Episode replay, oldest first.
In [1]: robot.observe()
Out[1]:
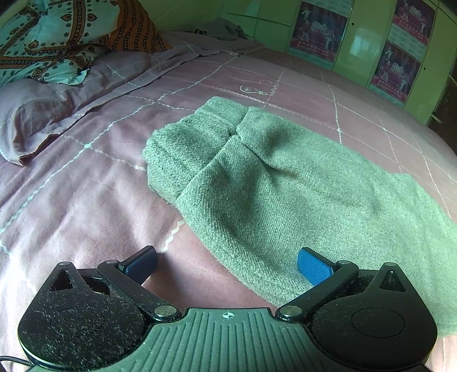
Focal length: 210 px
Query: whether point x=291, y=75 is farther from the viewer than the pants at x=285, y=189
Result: Yep
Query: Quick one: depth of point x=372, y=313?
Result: 5.0 centimeters
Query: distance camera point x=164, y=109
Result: 28.1 centimeters
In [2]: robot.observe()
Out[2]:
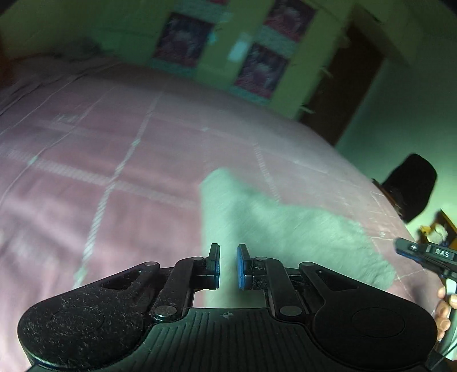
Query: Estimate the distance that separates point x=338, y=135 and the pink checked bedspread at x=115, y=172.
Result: 318.9 centimeters
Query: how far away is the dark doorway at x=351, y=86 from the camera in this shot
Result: 223.4 centimeters
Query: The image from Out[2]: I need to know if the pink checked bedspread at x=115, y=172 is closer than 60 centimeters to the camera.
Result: Yep
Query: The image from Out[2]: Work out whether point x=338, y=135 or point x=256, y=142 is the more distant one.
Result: Point x=338, y=135
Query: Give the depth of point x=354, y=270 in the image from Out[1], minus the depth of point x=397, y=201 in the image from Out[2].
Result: -157.1 centimeters
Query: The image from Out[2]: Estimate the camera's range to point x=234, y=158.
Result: 46.8 centimeters
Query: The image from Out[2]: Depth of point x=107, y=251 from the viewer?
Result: 18.5 centimeters
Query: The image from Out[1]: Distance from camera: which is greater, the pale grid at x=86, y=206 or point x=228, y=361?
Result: The pale grid at x=86, y=206
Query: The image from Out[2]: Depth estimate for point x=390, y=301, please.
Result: 5.4 centimeters
